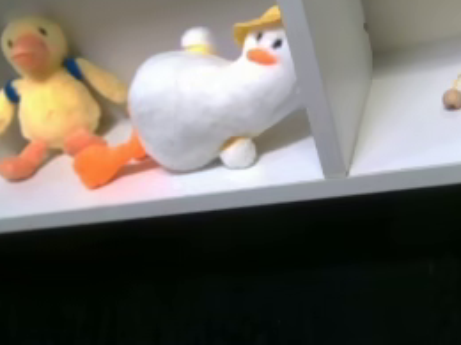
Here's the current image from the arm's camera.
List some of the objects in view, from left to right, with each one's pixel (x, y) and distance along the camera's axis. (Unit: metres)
orange toy: [96, 167], 0.403 m
white plush duck: [194, 107], 0.348 m

